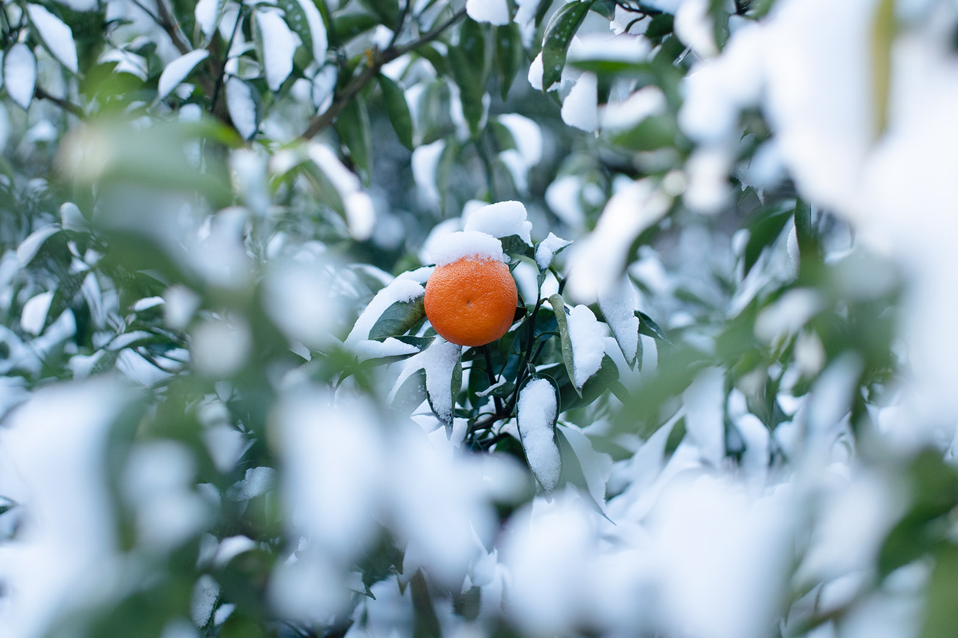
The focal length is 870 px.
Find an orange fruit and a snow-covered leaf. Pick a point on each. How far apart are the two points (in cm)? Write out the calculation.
Orange fruit: pixel (472, 300), depth ≈ 59.5 cm
Snow-covered leaf: pixel (539, 430), depth ≈ 57.6 cm
Offset across the image ≈ 9.8 cm
Depth offset = 59.5 − 57.6 = 1.9 cm
Total distance = √(offset across the image² + depth offset²) = √(9.8² + 1.9²) = 10.0 cm
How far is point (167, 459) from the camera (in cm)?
37.5
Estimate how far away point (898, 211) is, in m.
0.312
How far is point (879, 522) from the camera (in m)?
0.379
